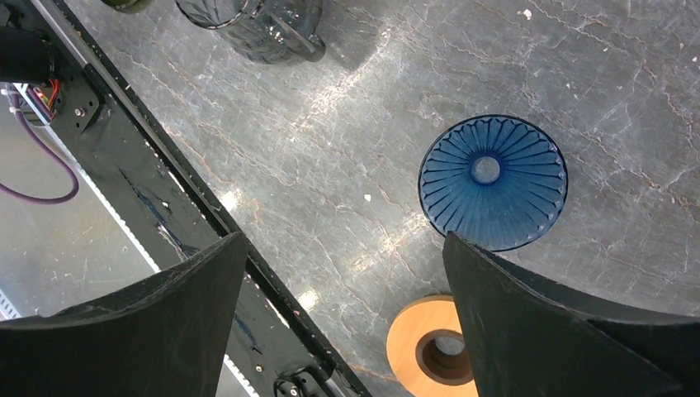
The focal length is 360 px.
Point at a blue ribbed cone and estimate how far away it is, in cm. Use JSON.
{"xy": [494, 178], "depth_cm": 30.9}
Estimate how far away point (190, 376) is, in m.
0.097
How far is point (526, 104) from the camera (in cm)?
29.1
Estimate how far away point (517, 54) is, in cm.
28.5
